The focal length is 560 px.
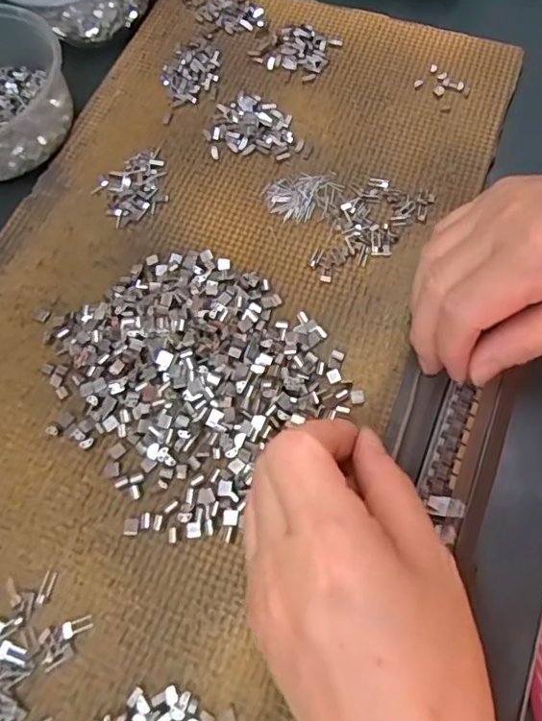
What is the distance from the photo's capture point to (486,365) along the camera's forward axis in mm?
250

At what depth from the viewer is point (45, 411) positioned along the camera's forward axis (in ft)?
1.04

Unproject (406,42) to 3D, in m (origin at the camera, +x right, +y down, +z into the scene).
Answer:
(0.092, -0.219, 0.346)

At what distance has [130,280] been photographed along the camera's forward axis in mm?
327

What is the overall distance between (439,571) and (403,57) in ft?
1.01

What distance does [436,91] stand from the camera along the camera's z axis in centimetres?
33.0

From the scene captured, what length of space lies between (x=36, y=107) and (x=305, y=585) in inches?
13.15

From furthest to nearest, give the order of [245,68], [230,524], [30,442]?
1. [245,68]
2. [30,442]
3. [230,524]

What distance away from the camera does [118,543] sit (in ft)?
0.96

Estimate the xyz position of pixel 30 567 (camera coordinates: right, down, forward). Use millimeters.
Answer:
(-108, 90, 297)

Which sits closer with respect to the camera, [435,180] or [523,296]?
[523,296]

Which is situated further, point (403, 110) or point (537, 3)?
point (537, 3)

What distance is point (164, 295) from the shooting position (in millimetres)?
316

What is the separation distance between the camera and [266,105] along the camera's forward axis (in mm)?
345

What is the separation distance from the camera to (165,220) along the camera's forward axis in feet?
1.11

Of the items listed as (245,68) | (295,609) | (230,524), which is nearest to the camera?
(295,609)

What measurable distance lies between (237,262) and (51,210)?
0.408 ft

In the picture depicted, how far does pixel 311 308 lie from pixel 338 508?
0.434 feet

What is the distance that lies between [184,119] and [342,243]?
0.14 m

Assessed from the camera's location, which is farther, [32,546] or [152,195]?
[152,195]

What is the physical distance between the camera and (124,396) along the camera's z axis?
0.31m

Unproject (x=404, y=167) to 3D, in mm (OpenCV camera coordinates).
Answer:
(82, -119, 323)

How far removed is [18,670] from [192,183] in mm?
250
